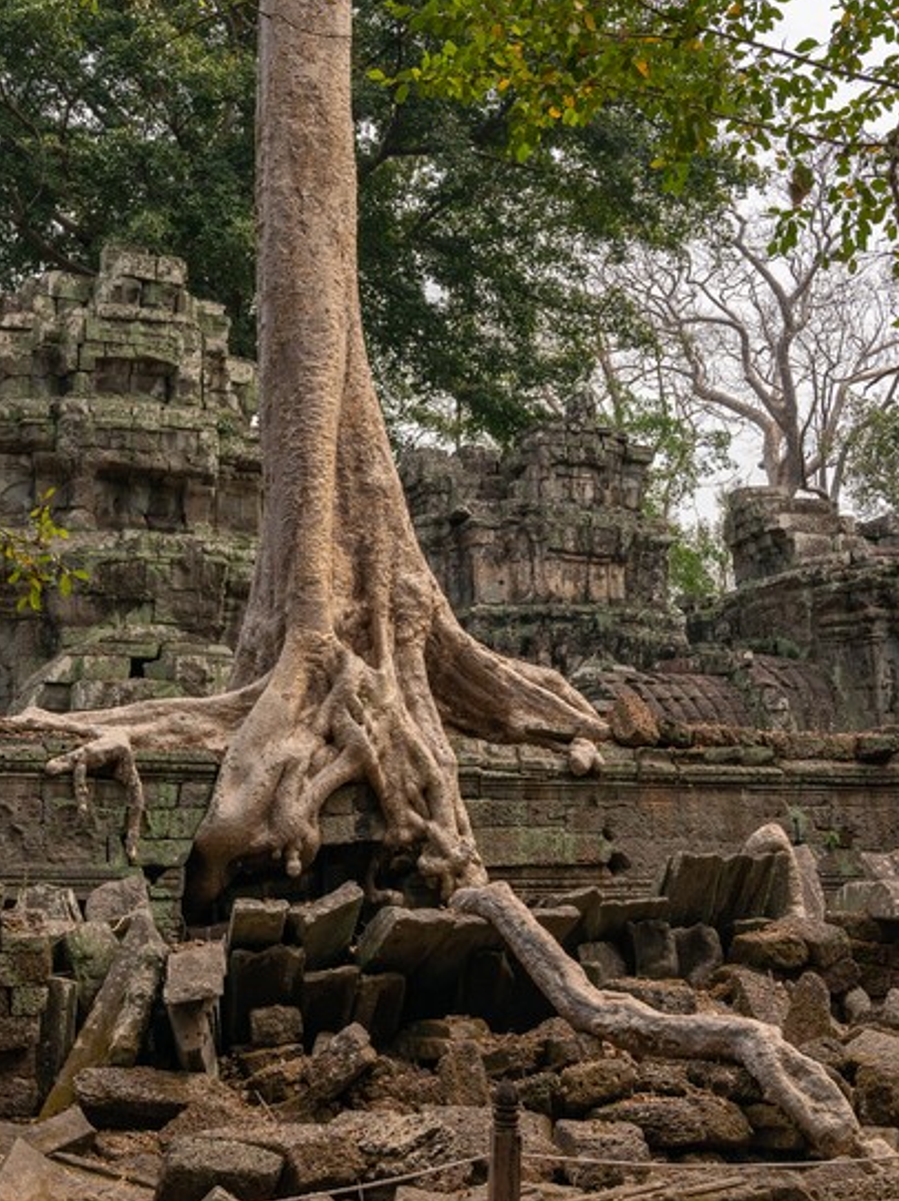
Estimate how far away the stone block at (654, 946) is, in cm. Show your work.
Edge pixels: (654, 920), (654, 979)
Physical span ≈ 28.4 cm
Span in the image = 979 − 920 = 59 px
Focal length ≈ 1800 px
Distance from the camera = focal length × physical span ÷ span in the image = 1800 × 28.4 ÷ 59 = 866.4 cm
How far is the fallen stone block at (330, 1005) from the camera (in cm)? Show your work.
Edge pixels: (310, 971), (310, 1045)
Physical span ≈ 31.0 cm
Span in the image = 1045 − 971 = 74 px
Distance from the camera = focal length × physical span ÷ span in the image = 1800 × 31.0 ÷ 74 = 754.1 cm
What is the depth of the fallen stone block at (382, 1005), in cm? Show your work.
Edge pixels: (379, 973), (379, 1046)
Physical span ≈ 31.4 cm
Span in the image = 1046 − 973 = 73 px
Distance from the camera = focal length × physical span ÷ span in the image = 1800 × 31.4 ÷ 73 = 774.2 cm
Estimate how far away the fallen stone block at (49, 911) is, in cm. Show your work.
Edge pixels: (17, 910), (81, 911)
Physical span ≈ 29.4 cm
Span in the image = √((81 − 17)² + (911 − 910)²) = 64 px
Distance from the camera = focal length × physical span ÷ span in the image = 1800 × 29.4 ÷ 64 = 826.9 cm
